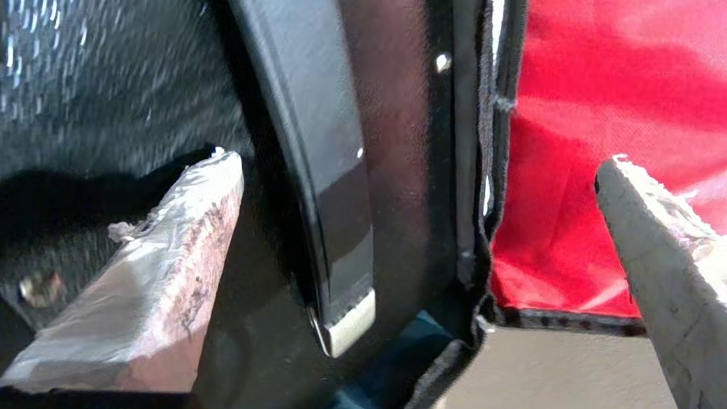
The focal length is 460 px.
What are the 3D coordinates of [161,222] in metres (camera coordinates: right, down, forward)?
(-0.039, 0.003, 0.091)

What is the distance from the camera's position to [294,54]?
13.3 centimetres

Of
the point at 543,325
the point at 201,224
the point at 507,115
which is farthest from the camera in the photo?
the point at 543,325

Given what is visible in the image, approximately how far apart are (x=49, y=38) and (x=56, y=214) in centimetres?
4.0

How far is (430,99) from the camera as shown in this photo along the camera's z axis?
19.9 centimetres

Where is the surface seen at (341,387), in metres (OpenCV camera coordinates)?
(-0.011, 0.089, 0.228)

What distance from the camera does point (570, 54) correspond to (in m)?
0.200

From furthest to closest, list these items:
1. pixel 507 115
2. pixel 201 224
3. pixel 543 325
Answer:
pixel 543 325 > pixel 507 115 > pixel 201 224

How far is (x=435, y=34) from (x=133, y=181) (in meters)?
0.128

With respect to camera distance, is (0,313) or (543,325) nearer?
(0,313)

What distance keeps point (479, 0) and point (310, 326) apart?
6.00 inches

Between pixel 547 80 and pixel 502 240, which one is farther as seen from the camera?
pixel 502 240

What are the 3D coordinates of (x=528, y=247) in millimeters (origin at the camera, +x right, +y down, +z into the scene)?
(93, 24, 256)

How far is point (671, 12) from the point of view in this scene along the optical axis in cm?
18.0

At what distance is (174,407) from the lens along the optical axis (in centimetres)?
6.4

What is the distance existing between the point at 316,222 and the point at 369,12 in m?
0.073

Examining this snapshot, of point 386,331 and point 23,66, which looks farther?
point 386,331

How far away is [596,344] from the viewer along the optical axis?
35.0 cm

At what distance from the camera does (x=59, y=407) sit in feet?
0.200

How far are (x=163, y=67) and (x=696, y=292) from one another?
126 millimetres

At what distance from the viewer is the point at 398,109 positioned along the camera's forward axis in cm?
18.5

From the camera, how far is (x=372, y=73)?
0.550ft

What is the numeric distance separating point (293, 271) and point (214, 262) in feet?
0.255
